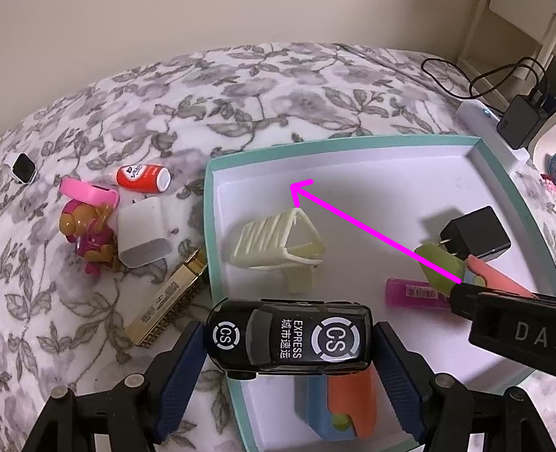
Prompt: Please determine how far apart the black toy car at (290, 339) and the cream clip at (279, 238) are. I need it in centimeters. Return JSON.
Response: {"answer_cm": 6.2}

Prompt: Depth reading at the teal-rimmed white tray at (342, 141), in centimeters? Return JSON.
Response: {"answer_cm": 22.8}

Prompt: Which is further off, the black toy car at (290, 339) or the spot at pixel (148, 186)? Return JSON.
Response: {"answer": "spot at pixel (148, 186)"}

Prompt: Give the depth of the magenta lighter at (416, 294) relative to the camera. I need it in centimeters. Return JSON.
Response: {"answer_cm": 17.2}

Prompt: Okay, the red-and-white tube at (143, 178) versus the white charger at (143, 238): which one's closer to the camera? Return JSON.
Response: {"answer": "white charger"}

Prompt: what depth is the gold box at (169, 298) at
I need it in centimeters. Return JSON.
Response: {"answer_cm": 16.8}

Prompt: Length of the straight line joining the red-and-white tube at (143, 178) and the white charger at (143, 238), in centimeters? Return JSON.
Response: {"answer_cm": 7.0}

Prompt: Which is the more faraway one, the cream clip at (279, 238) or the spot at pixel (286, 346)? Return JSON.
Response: {"answer": "cream clip at (279, 238)"}

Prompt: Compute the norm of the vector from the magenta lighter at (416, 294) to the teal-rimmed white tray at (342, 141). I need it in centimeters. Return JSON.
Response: {"answer_cm": 13.9}

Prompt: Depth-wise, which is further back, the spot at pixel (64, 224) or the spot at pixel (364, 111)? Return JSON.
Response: {"answer": "spot at pixel (364, 111)"}

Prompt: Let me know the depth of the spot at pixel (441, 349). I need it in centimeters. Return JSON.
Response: {"answer_cm": 16.0}

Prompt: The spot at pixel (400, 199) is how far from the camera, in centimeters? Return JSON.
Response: {"answer_cm": 22.7}

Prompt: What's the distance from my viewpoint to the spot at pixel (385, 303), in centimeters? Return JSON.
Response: {"answer_cm": 17.9}

